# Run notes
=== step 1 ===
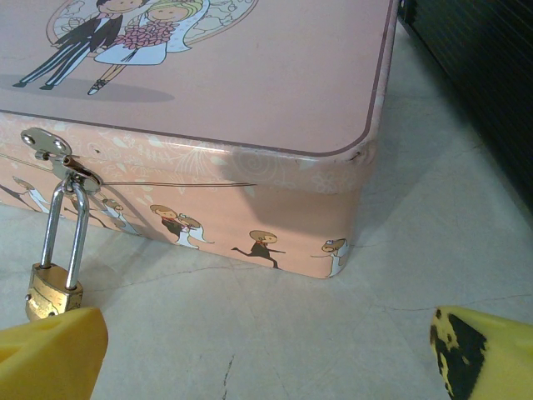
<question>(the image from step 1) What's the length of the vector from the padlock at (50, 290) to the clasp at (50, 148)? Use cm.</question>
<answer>It comes to 6.5 centimeters.</answer>
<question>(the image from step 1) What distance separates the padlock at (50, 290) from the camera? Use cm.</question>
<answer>14.8 centimeters.</answer>
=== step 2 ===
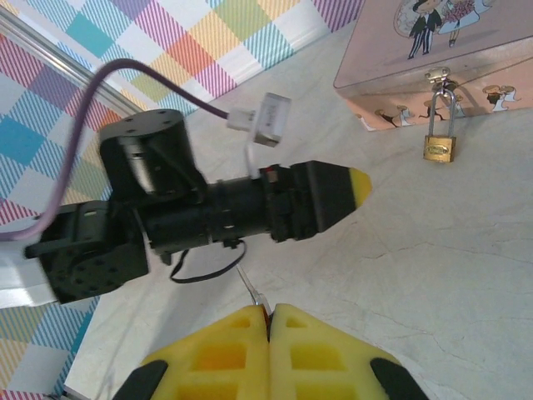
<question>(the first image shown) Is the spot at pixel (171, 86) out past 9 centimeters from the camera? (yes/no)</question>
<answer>yes</answer>
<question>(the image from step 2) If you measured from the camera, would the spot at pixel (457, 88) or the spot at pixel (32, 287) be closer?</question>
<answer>The spot at pixel (32, 287) is closest.</answer>
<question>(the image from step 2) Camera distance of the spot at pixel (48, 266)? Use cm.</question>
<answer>Looks like 24.5 centimeters.</answer>
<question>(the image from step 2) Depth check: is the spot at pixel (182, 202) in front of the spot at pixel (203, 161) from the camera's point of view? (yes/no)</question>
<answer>yes</answer>
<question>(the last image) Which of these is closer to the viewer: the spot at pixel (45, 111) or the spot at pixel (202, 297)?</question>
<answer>The spot at pixel (202, 297) is nearer.</answer>
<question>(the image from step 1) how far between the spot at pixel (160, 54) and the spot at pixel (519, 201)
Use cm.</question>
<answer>Somewhere around 19.9 centimeters.</answer>
